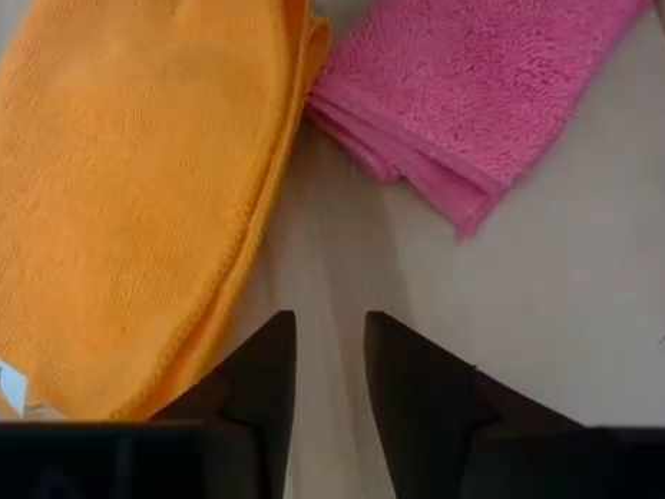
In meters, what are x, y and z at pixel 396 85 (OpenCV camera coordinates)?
(0.023, -0.059, 0.171)

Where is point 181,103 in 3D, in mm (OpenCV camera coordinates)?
(-58, -56, 175)

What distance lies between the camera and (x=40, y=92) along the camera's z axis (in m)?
0.180

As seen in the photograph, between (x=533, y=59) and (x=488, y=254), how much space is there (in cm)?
7.3

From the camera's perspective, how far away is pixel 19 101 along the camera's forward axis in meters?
0.178

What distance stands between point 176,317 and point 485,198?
0.386 feet

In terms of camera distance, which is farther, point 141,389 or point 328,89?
point 328,89

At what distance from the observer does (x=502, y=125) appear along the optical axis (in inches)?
6.62

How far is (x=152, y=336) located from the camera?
158 mm

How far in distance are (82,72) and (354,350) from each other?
0.507 ft

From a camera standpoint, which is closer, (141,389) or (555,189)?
(141,389)

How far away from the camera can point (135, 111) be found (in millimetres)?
177

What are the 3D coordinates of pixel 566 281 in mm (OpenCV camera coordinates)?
(81, 11, 166)

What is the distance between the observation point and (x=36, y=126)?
0.178m

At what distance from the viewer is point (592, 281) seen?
16.5 cm

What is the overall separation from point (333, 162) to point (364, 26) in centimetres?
5.3

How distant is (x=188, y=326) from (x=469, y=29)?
0.151 m

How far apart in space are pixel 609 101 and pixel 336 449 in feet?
0.529

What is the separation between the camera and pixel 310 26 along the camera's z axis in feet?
0.550

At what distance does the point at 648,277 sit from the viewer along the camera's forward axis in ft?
0.537
